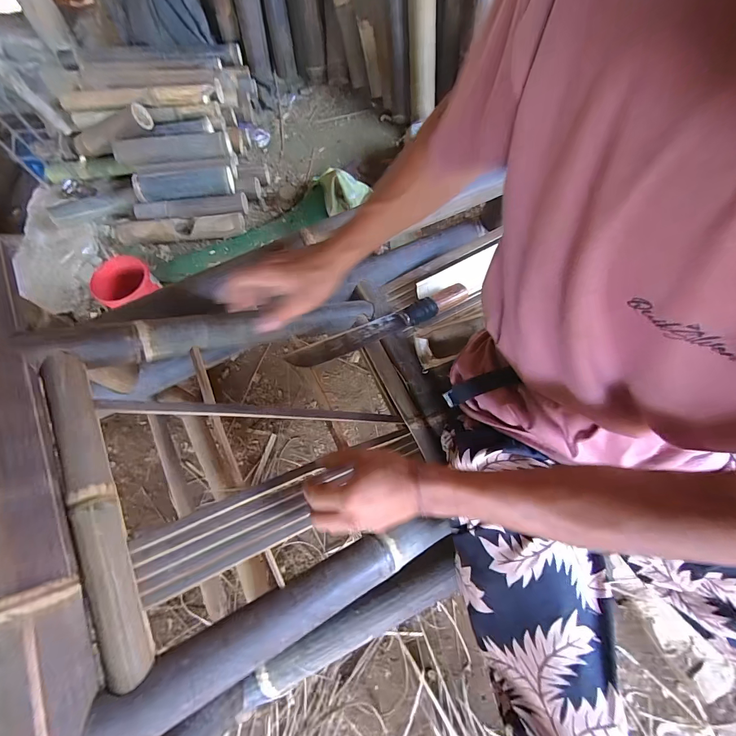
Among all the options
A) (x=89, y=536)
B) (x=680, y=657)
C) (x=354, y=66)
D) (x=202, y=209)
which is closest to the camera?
(x=89, y=536)

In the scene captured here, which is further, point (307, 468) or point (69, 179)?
point (69, 179)

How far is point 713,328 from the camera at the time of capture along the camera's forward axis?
221mm

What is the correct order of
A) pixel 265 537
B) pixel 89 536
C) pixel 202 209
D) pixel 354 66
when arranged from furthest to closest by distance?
pixel 354 66 > pixel 202 209 > pixel 265 537 > pixel 89 536

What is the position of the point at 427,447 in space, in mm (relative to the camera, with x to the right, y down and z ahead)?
(94, 125, 554)

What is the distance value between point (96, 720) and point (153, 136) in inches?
51.15

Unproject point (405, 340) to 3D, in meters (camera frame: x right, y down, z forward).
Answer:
(0.067, -0.050, 0.626)

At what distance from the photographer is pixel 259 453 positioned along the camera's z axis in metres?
0.90

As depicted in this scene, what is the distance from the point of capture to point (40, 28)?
1369 mm

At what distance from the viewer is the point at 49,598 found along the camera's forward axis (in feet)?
0.95

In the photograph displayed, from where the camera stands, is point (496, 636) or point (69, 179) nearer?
point (496, 636)

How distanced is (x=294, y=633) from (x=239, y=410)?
0.815ft

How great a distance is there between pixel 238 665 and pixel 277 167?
132.1cm

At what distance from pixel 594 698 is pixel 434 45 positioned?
1.54 m

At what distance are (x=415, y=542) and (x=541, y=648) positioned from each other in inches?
6.70

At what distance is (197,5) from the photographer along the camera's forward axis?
3.839 ft

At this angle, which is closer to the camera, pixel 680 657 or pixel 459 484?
pixel 459 484

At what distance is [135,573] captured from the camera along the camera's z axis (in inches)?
13.30

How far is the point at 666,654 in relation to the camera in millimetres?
720

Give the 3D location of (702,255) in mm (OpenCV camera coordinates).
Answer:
(179, -60, 189)

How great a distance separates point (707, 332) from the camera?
22.7 cm

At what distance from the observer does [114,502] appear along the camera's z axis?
0.35 m

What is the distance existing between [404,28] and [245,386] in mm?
1392
